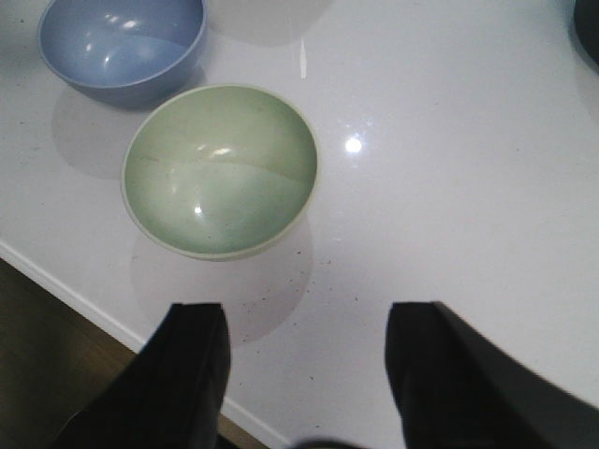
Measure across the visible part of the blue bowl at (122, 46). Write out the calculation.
True size ~ 12.1 cm
Edge pixels: (41, 54), (199, 54)
Size in pixels = 199 - 41 = 158 px
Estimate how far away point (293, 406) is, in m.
0.301
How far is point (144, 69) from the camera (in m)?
0.420
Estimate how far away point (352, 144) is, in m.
0.380
